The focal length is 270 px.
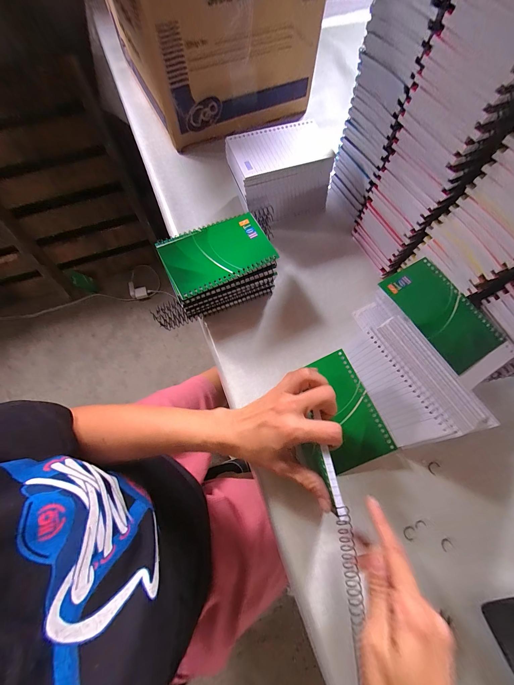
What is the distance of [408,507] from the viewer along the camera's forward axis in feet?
0.98

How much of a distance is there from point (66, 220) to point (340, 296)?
1.19 m

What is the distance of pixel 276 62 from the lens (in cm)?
42.9

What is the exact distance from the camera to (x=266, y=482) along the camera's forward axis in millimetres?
307

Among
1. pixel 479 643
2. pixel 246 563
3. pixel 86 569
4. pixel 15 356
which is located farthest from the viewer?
pixel 15 356

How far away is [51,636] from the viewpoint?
0.17 metres

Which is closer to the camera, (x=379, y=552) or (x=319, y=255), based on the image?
(x=379, y=552)

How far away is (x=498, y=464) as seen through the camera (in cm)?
31.9

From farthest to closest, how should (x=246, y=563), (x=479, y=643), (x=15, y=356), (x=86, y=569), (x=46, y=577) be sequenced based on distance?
(x=15, y=356), (x=246, y=563), (x=479, y=643), (x=86, y=569), (x=46, y=577)

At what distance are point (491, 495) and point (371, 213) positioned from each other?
383 mm

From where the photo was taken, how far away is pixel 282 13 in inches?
14.81

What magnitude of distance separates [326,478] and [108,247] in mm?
1325

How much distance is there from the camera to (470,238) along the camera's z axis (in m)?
0.29

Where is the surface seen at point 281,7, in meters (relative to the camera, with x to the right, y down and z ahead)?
(0.034, -0.467, 0.370)

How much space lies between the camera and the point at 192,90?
1.343 ft

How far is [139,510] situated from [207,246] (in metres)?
0.31

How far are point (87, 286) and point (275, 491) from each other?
1328mm

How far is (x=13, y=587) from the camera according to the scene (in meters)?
0.17

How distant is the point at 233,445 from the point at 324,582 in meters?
0.17

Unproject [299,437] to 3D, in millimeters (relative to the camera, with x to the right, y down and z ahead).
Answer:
(38, 86, 242)

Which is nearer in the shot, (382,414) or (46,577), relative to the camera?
(46,577)

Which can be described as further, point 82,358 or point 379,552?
point 82,358

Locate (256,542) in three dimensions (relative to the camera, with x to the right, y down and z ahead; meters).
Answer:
(-0.001, 0.307, 0.409)
